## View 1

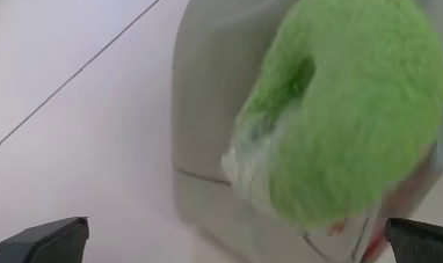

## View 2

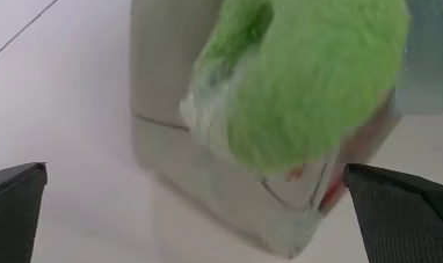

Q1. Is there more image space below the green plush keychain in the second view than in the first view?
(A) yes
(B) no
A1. (A)

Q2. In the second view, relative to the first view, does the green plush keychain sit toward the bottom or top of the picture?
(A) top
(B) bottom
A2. (A)

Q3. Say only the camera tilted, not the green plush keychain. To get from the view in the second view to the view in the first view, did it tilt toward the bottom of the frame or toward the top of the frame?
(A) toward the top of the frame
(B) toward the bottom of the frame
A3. (A)

